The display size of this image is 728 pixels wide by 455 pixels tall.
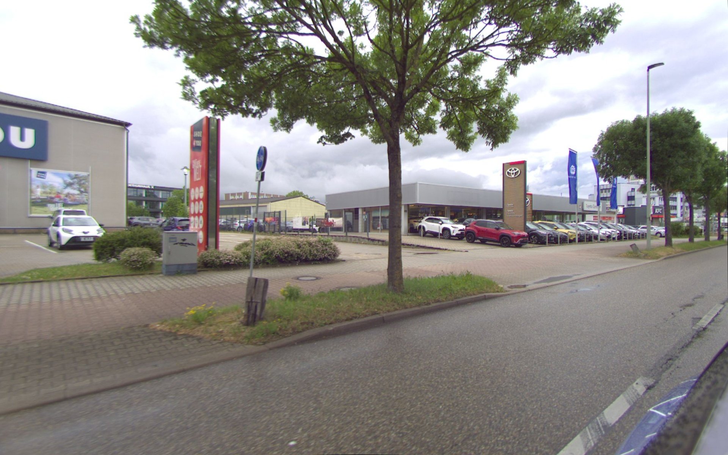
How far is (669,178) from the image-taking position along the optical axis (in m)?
24.0

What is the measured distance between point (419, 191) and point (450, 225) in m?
3.39

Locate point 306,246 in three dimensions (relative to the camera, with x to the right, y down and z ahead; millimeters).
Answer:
(-1801, 768, 12805)

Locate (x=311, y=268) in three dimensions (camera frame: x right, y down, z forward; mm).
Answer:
(-1437, 1329, 11436)

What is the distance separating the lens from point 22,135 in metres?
30.6

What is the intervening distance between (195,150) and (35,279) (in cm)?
528

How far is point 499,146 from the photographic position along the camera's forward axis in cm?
900

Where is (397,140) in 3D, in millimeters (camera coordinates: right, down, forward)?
(725, -1526, 7202)

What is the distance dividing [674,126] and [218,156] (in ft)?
84.6

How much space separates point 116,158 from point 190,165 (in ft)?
97.0

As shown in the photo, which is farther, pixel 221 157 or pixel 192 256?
pixel 221 157

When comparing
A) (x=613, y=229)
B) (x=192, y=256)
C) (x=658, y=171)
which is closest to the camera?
(x=192, y=256)

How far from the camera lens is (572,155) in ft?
94.4

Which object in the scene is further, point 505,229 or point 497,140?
point 505,229

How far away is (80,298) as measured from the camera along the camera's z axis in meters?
6.88

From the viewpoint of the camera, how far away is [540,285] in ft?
31.6

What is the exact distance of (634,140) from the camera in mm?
23226

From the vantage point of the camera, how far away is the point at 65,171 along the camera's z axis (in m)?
32.8

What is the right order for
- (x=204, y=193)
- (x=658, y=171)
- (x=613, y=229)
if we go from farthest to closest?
1. (x=613, y=229)
2. (x=658, y=171)
3. (x=204, y=193)

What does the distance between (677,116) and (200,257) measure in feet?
88.2

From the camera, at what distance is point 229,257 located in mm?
11048

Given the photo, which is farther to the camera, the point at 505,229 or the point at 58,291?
the point at 505,229

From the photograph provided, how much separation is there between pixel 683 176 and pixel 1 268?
127ft
